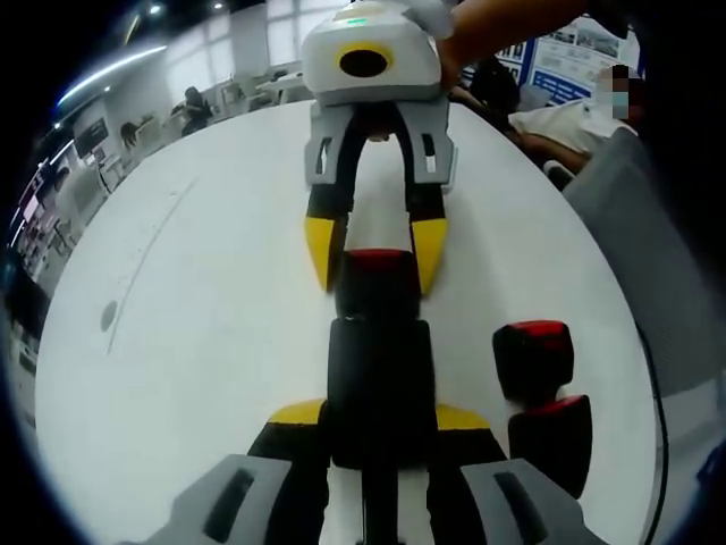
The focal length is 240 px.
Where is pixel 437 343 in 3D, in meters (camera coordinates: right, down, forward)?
(0.041, 0.032, 0.148)

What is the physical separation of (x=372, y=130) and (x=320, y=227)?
9.3 centimetres

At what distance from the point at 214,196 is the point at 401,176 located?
0.766 ft

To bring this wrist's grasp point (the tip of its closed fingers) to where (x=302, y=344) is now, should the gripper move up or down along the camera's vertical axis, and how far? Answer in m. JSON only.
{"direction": "up", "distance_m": 0.026}

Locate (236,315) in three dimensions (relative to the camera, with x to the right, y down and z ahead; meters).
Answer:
(-0.100, 0.015, 0.156)

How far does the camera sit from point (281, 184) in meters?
0.24

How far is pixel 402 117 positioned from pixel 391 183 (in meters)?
0.12

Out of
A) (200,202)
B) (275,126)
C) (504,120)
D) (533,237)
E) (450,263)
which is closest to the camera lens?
(450,263)

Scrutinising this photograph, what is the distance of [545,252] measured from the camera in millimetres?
194

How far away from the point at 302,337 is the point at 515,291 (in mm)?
164

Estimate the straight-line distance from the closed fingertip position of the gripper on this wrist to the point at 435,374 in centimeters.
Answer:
4.2

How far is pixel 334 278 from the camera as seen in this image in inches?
6.58

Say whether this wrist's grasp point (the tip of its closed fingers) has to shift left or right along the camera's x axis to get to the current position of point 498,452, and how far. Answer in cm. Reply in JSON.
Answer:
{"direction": "right", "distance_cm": 4.0}

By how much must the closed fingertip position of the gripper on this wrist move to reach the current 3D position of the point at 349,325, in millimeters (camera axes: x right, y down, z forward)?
(-15, -43, 5)

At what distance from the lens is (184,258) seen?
7.36 inches

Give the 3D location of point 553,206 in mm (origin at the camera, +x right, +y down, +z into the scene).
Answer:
(243, -119, 243)

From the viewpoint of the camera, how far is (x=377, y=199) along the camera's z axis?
22.5 cm

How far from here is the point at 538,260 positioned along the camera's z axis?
188 millimetres

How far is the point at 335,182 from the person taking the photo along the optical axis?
0.14m

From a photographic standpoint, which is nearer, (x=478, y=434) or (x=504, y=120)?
(x=478, y=434)

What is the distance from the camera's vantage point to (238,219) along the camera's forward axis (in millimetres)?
213

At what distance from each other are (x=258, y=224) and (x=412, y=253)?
15.2 centimetres

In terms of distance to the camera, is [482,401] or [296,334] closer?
[482,401]

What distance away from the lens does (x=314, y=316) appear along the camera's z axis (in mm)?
157

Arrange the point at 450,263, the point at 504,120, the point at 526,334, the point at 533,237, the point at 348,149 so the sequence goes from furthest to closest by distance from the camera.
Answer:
the point at 504,120 > the point at 533,237 > the point at 450,263 > the point at 348,149 > the point at 526,334

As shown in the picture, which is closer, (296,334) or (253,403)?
(253,403)

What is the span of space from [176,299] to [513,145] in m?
0.57
